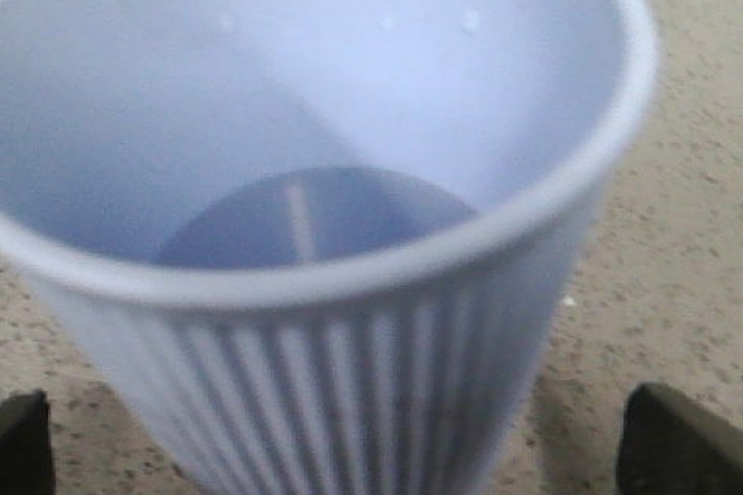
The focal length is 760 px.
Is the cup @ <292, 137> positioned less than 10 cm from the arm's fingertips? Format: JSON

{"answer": true}

